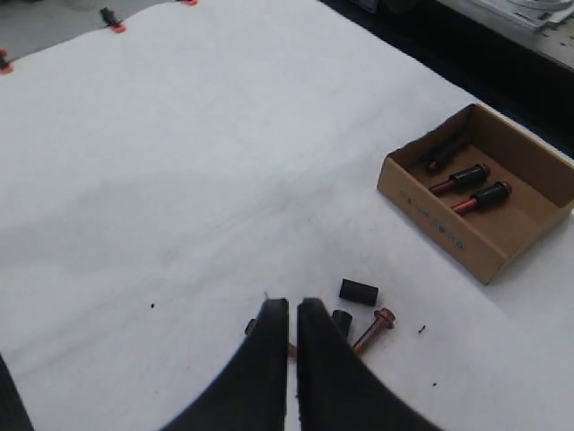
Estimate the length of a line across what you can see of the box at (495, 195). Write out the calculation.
Actual span ~ 15.0 cm
Edges: (427, 132), (540, 237)
Apparent span = sqrt((540 - 427)**2 + (237 - 132)**2) = 154 px
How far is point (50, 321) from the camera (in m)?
0.378
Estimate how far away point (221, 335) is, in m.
0.378
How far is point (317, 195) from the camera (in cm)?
46.6
